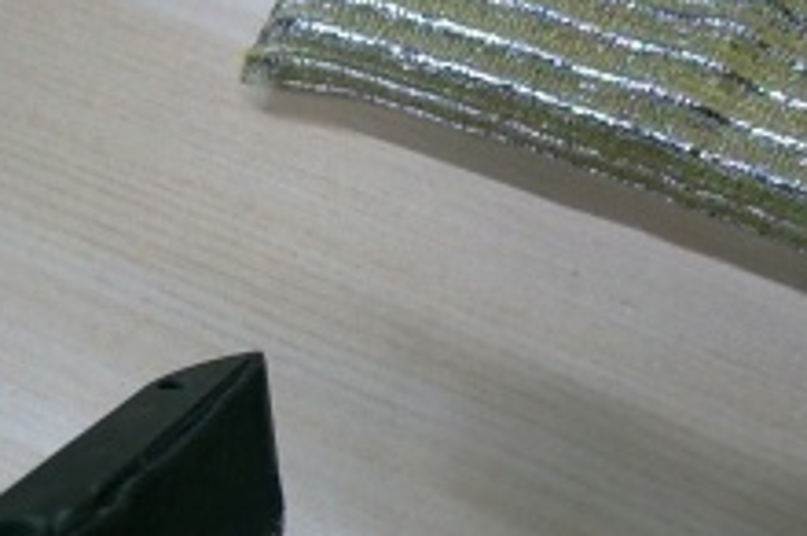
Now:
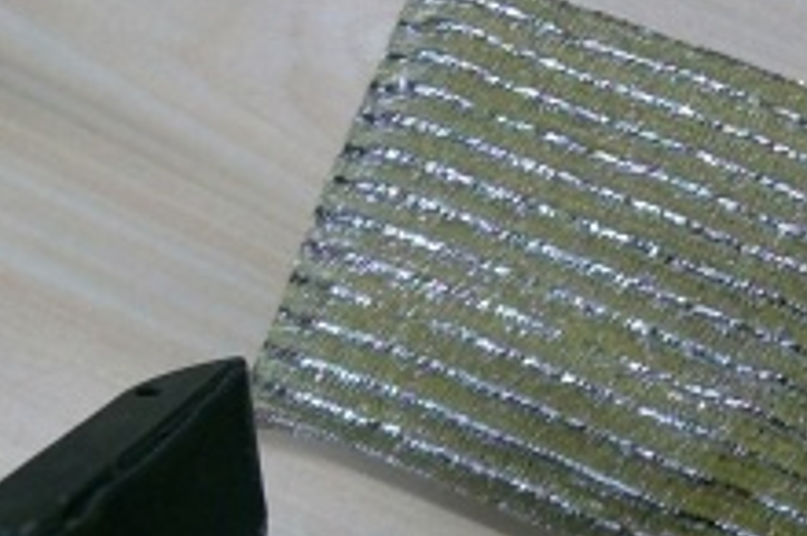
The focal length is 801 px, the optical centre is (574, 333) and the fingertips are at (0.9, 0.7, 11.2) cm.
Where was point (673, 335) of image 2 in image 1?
out of view
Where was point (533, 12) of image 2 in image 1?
out of view
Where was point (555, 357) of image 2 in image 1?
out of view
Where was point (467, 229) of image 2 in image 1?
out of view
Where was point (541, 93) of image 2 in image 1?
out of view
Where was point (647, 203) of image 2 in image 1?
out of view
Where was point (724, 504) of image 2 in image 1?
[735, 98]
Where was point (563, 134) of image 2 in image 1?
out of view
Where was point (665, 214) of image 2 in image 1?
out of view
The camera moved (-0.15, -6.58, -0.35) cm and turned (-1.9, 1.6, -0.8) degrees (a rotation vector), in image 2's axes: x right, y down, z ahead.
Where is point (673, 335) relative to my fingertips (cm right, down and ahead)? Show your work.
In image 1: out of view, so can't triangulate
Depth ≈ 12.6 cm
Right of the camera = (x - centre x) · depth / focal length = (673 - 574) · 12.6 / 801 = 1.6 cm
Down from the camera = (y - centre y) · depth / focal length = (335 - 333) · 12.6 / 801 = 0.0 cm
From the fingertips = (right, down, depth) - fingertips = (1.6, 0.0, 12.6) - (0.9, 0.7, 11.2) = (0.7, -0.7, 1.4) cm
If I closed now, would that point be between the fingertips? maybe
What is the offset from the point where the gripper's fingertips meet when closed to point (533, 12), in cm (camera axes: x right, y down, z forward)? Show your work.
In image 1: out of view, so can't triangulate
Depth ≈ 13.8 cm
Right of the camera = (x - centre x) · depth / focal length = (533 - 574) · 13.8 / 801 = -0.7 cm
Down from the camera = (y - centre y) · depth / focal length = (12 - 333) · 13.8 / 801 = -5.5 cm
From the fingertips = (right, down, depth) - fingertips = (-0.7, -5.5, 13.8) - (0.9, 0.7, 11.2) = (-1.6, -6.2, 2.6) cm
If I closed now, would that point be between the fingertips? no
